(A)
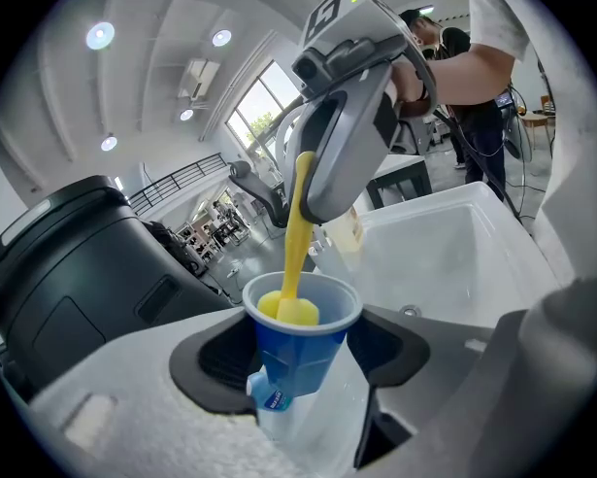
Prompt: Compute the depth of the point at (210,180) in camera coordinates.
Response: Approx. 5099 mm

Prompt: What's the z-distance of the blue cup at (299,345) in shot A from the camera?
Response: Approx. 72 mm

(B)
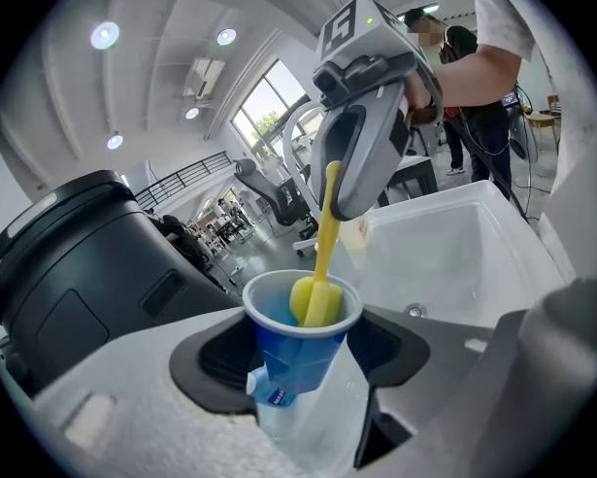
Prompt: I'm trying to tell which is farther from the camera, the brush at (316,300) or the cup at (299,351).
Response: The brush

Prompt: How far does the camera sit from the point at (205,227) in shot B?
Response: Approx. 5082 mm

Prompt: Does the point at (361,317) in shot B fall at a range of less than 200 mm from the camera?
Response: Yes

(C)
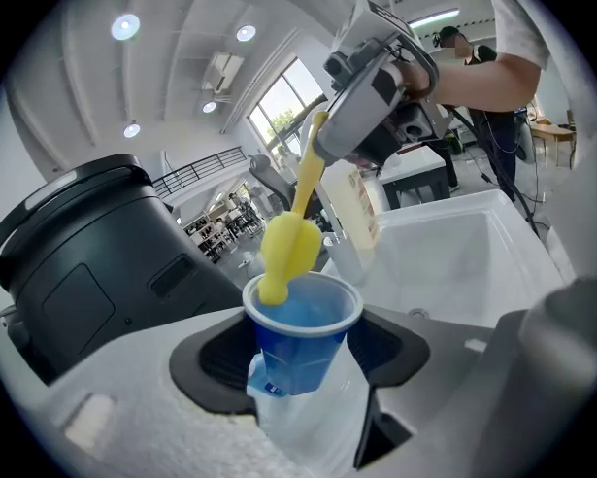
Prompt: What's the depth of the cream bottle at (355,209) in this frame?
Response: Approx. 327 mm

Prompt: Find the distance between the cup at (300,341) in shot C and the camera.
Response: Approx. 70 mm

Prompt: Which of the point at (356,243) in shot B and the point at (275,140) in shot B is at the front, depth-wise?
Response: The point at (356,243) in shot B

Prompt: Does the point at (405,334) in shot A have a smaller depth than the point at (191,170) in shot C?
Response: Yes

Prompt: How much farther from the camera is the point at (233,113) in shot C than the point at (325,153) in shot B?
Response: 4089 mm

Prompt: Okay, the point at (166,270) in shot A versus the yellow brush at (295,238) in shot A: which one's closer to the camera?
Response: The yellow brush at (295,238) in shot A

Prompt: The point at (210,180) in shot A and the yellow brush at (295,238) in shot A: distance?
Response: Approx. 6561 mm

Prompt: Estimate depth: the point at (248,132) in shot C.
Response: Approx. 4887 mm

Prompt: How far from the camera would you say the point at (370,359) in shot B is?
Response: Approx. 74 mm

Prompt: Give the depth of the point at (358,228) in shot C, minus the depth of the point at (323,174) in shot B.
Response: 243 mm

